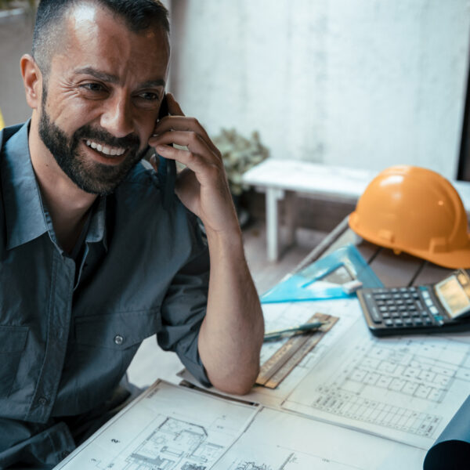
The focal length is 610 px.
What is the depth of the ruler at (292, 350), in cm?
132.9
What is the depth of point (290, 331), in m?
1.408
